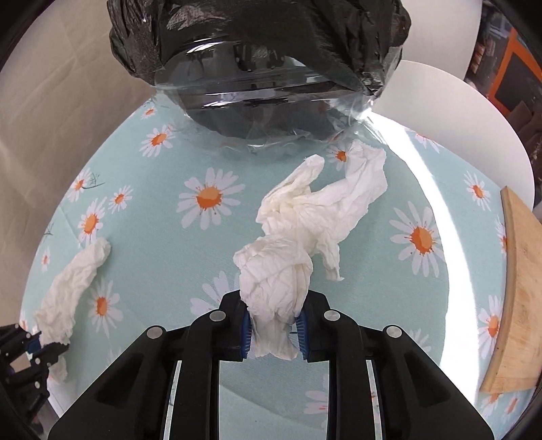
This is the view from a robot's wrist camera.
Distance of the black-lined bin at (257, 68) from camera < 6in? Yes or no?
Yes
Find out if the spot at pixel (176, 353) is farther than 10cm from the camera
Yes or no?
No
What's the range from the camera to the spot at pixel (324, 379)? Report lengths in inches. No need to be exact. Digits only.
4
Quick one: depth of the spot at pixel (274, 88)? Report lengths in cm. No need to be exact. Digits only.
10
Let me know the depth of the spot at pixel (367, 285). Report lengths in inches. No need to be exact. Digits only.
5
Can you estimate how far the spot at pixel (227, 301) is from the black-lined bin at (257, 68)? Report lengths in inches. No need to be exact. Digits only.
5
